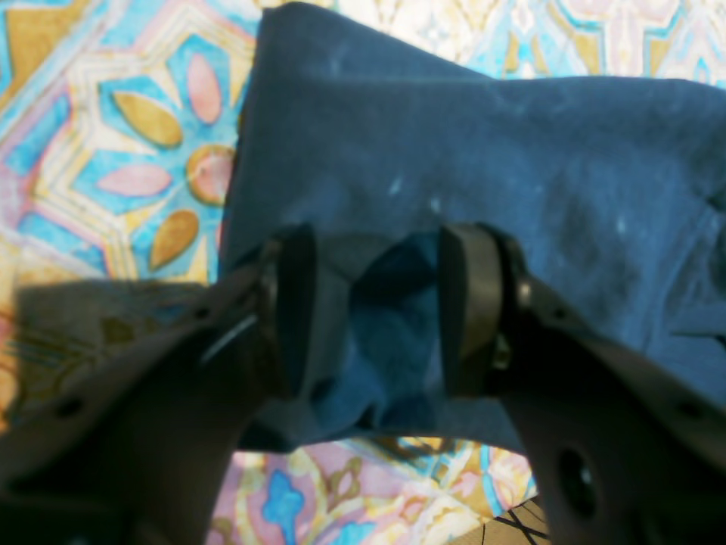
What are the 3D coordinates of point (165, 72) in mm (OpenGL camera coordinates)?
(-54, 55, -117)

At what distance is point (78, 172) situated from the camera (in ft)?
0.367

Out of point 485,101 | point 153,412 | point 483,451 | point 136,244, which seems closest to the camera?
point 153,412

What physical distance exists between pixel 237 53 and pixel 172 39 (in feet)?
0.057

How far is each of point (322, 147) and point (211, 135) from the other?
0.032m

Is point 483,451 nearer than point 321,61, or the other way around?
point 321,61

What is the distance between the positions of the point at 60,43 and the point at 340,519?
16.7cm

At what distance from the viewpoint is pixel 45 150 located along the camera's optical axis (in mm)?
109

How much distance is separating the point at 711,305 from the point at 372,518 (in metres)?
0.192

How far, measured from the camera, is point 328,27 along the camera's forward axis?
12.5cm

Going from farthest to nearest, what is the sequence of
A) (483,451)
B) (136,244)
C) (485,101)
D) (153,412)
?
(483,451) > (485,101) > (136,244) > (153,412)

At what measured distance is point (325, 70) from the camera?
0.400 ft

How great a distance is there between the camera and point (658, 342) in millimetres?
186

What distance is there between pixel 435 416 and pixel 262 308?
8.7 centimetres

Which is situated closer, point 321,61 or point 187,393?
point 187,393

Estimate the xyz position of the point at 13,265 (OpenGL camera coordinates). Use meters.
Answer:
(-0.088, 0.002, -0.109)

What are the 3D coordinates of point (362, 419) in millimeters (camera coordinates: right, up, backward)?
(0, -49, -136)

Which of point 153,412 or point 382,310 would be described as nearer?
point 153,412

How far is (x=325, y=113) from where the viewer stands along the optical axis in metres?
0.122

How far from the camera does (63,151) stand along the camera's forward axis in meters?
0.111

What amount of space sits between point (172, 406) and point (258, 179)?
0.070m

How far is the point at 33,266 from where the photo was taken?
0.361 feet

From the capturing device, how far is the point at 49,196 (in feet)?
0.362
